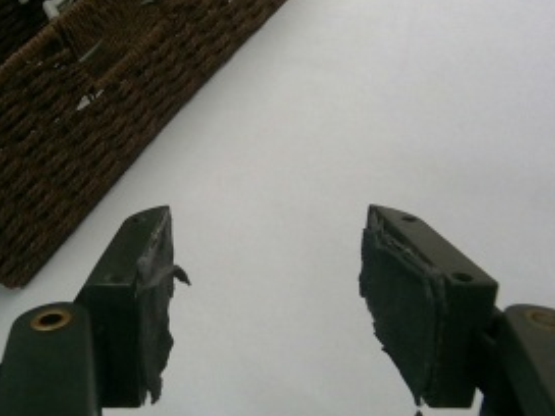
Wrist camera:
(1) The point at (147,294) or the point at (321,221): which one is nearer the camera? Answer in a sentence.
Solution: Comparing how far the point at (147,294) and the point at (321,221) are from the camera, the nearer is the point at (147,294).
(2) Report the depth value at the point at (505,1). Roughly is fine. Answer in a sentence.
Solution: The camera sees the point at (505,1) at a depth of 32 cm.
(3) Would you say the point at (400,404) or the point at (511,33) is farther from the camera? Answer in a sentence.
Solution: Ranking the point at (400,404) and the point at (511,33) by depth, the farther comes out as the point at (511,33).
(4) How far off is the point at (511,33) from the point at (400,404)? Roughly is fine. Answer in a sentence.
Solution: From the point at (400,404) to the point at (511,33) it is 24 cm.
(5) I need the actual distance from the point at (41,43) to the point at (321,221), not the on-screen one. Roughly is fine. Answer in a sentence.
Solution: The point at (321,221) lies at a distance from the point at (41,43) of about 21 cm.
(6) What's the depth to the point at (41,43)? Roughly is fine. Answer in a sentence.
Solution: Seen from the camera, the point at (41,43) lies at a depth of 28 cm.
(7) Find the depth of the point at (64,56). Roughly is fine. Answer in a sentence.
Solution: The picture puts the point at (64,56) at a depth of 29 cm.
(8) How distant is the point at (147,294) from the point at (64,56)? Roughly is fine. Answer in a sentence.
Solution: Measured point to point, the point at (64,56) and the point at (147,294) are 27 cm apart.
